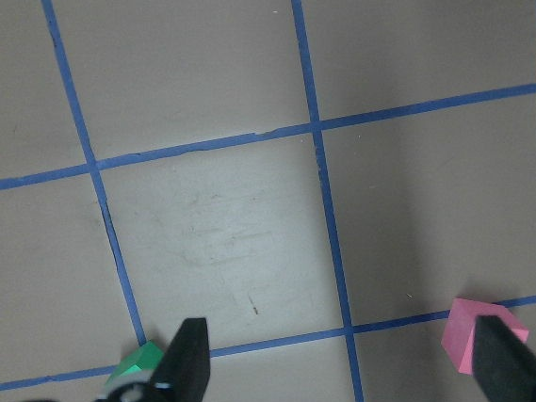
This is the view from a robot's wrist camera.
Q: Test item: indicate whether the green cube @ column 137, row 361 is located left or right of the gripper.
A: It's left for the green cube @ column 137, row 361.
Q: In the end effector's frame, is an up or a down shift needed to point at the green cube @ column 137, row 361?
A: Go down.
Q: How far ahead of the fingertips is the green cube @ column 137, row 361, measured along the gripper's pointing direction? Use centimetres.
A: Around 28.2 cm to go.
